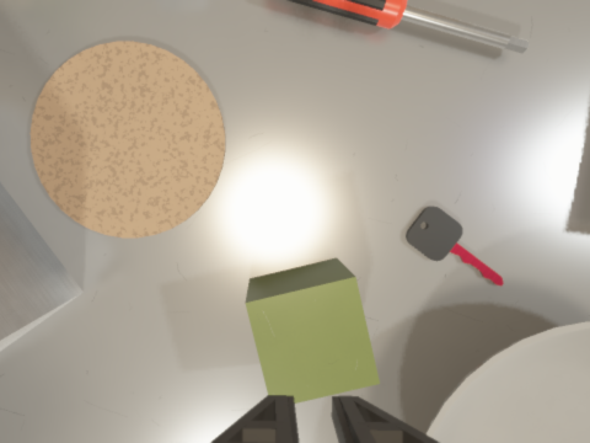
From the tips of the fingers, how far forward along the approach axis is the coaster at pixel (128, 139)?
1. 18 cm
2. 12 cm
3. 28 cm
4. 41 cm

2

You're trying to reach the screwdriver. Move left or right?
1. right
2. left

1

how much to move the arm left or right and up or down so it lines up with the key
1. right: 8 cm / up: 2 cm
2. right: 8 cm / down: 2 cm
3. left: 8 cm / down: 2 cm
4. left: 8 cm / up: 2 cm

1

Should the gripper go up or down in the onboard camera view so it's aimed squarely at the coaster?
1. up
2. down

1

